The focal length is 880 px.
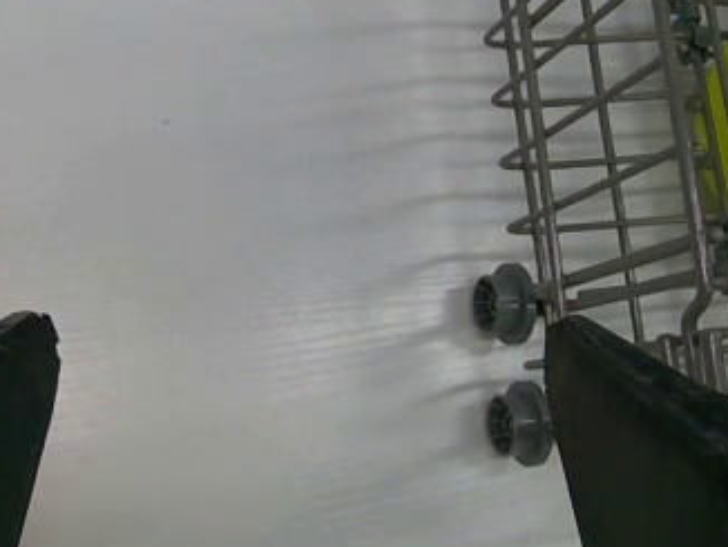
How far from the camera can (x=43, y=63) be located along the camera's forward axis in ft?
1.187

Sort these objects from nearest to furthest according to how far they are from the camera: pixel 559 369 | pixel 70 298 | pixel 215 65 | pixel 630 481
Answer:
pixel 630 481
pixel 559 369
pixel 70 298
pixel 215 65

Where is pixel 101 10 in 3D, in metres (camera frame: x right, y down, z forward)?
(-0.115, -0.115, 0.374)

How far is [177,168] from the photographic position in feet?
1.217

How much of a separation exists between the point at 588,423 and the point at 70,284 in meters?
0.267

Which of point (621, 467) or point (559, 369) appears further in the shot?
point (559, 369)

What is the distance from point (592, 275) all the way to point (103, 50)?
0.237m

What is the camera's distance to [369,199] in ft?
1.296

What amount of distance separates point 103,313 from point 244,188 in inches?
3.15

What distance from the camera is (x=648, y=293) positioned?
380mm

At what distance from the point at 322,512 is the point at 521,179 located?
0.590 ft

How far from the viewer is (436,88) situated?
1.364 feet

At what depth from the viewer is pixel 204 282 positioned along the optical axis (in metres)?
0.366

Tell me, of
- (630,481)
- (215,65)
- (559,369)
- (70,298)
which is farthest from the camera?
(215,65)

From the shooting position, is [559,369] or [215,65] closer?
[559,369]

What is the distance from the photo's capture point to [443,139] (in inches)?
16.21

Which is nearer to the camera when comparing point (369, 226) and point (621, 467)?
point (621, 467)

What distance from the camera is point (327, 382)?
0.374 meters

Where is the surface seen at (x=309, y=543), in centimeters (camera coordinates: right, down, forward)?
(-2.2, 10.9, 35.9)

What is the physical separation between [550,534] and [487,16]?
247 mm

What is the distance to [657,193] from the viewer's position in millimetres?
418

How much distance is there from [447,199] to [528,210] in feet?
0.136

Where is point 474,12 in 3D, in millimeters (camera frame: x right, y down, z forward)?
(55, -130, 430)
